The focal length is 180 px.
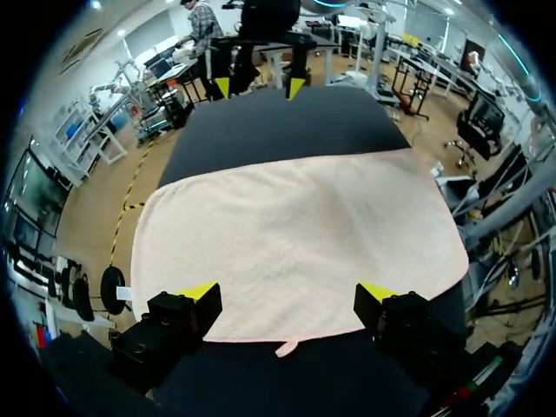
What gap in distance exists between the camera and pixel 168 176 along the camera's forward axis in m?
0.409

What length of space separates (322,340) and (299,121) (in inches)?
19.58

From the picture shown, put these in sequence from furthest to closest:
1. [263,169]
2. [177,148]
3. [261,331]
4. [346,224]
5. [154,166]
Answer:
[154,166]
[177,148]
[263,169]
[346,224]
[261,331]

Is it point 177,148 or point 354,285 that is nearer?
point 354,285

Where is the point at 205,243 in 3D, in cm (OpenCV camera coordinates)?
(-14.3, 5.1, 30.7)

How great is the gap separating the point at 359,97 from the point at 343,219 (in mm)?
486

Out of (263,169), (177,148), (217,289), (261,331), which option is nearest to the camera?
(217,289)

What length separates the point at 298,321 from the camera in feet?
0.784

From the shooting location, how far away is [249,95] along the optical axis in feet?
1.829

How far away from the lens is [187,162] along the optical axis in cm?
42.2

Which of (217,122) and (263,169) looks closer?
(263,169)

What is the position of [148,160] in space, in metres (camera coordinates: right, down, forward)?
(-1.549, -0.622, 1.588)

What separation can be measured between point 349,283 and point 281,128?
0.394 m

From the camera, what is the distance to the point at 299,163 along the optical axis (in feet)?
1.214

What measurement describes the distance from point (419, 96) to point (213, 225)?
3.023 meters

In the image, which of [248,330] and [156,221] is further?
[156,221]

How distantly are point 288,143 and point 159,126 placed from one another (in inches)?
86.82

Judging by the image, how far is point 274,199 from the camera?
33.3cm

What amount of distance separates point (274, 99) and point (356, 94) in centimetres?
29.2

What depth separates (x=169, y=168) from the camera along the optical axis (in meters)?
0.425

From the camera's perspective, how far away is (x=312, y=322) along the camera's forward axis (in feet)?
0.771

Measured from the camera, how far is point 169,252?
0.306 m

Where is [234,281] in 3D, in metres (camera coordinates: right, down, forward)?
(-0.082, 0.106, 0.272)
